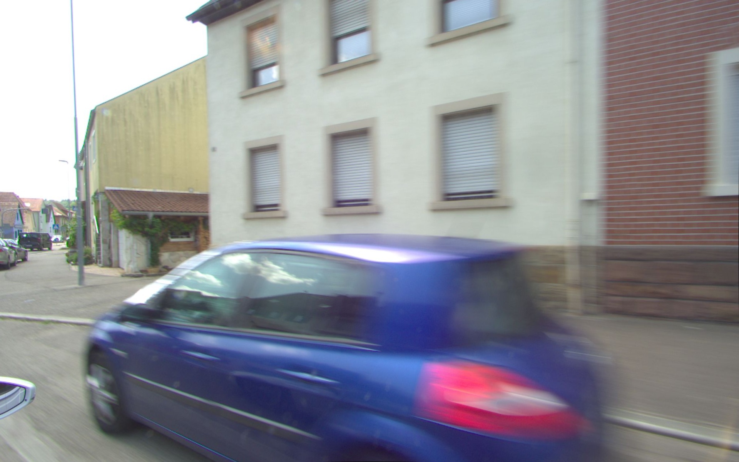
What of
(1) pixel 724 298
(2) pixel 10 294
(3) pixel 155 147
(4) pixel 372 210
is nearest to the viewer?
(1) pixel 724 298

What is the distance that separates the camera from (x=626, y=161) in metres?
5.52

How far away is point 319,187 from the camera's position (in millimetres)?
8392

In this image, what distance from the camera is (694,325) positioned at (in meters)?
5.10

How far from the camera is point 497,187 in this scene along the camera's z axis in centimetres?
659

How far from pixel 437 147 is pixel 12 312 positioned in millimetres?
8768

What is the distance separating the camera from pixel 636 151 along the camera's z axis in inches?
216

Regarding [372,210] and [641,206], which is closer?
[641,206]

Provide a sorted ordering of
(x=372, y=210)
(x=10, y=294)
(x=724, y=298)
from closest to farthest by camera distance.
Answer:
(x=724, y=298)
(x=372, y=210)
(x=10, y=294)

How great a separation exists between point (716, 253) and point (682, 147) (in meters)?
1.45

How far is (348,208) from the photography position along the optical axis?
791 cm

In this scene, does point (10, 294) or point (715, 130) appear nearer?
point (715, 130)

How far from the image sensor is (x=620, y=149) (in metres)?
5.57

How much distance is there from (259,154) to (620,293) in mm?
8101

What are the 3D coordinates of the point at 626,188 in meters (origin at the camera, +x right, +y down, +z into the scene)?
(3.77, -0.71, 5.55)

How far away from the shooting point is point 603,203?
570 centimetres

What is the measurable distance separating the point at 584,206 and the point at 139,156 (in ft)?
61.8

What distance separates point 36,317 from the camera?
7026mm

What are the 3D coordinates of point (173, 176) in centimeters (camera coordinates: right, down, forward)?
(-973, -295, 1873)

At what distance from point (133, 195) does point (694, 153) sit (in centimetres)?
1801

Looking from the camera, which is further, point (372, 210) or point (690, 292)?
point (372, 210)

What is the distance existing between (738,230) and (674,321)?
137 cm

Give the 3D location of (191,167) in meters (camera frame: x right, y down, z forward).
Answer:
(-9.09, -3.44, 19.24)
